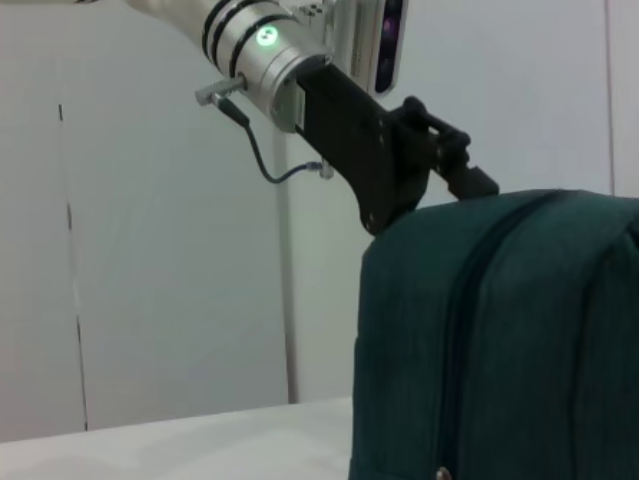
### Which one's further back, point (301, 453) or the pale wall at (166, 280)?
the pale wall at (166, 280)

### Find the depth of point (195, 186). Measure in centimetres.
~142.5 cm

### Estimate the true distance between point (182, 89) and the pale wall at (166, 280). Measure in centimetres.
~31.3 cm

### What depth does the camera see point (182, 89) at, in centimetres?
~141.9 cm

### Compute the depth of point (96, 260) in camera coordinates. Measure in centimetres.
~138.2 cm

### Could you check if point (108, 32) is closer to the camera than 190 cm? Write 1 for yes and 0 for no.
1

